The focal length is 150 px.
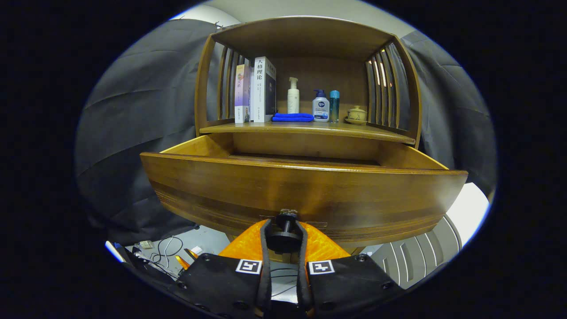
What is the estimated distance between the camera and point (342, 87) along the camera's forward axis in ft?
1.682

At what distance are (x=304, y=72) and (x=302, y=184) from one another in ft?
2.053

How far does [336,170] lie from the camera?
12.2 cm

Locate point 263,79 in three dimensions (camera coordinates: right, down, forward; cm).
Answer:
(-7.3, -30.4, 37.2)

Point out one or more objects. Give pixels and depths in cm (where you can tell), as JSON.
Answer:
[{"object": "countertop", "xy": [305, 128], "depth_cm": 28.2}, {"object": "folded blue cloth", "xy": [292, 117], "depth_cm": 44.6}, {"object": "saucer", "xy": [355, 122], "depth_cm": 47.2}, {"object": "white pump bottle", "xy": [293, 95], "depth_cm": 46.7}, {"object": "drawer knob", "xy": [285, 232]}, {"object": "slim teal bottle", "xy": [335, 105], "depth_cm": 46.6}]

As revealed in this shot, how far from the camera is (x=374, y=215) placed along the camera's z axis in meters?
0.139

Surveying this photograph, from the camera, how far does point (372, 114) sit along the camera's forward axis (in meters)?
0.492

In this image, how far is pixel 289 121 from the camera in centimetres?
44.6

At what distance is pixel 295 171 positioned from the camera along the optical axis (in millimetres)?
126

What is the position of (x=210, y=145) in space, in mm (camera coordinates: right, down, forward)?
(-206, -63, 349)

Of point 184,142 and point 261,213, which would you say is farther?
point 184,142

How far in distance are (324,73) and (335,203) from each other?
63.5 cm

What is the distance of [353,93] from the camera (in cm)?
51.1

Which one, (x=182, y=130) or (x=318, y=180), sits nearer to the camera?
(x=318, y=180)

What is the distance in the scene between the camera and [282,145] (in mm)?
438

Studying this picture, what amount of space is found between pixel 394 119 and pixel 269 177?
0.413m

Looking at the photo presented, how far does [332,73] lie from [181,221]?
4.680ft

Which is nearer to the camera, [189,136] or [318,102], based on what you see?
[318,102]
